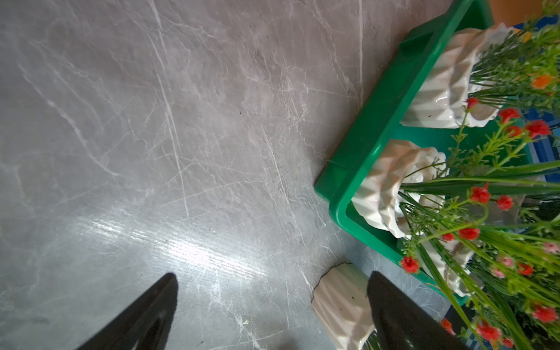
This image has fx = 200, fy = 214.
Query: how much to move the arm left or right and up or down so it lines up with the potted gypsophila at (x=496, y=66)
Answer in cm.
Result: 17.7 cm to the right and 8.8 cm up
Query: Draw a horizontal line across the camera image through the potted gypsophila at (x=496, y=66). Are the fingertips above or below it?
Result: below
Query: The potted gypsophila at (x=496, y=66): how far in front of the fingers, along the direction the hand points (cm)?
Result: 11.2 cm
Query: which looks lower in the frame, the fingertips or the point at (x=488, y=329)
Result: the point at (x=488, y=329)
